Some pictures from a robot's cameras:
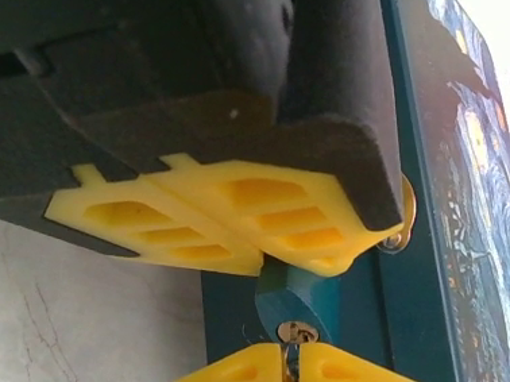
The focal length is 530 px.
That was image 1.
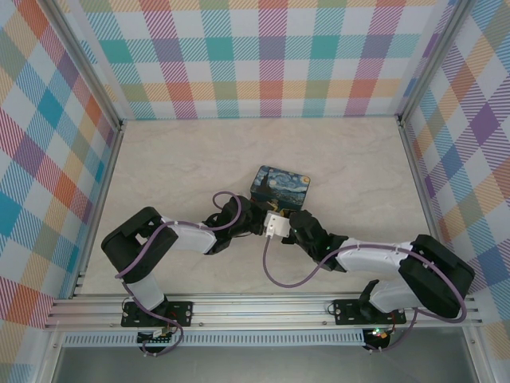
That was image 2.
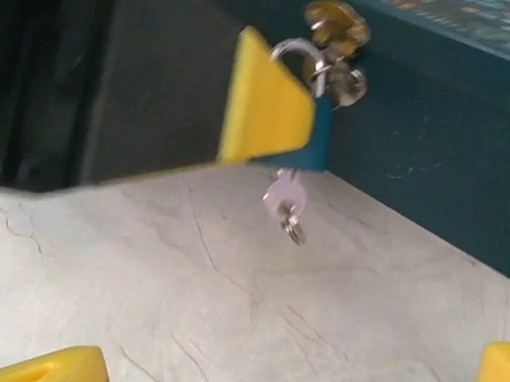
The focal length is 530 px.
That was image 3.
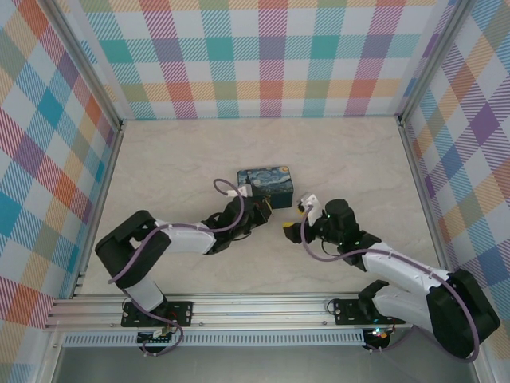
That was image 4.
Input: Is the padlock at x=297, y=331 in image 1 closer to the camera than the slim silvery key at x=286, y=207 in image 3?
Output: Yes
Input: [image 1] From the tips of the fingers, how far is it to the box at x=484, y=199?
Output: 104 mm
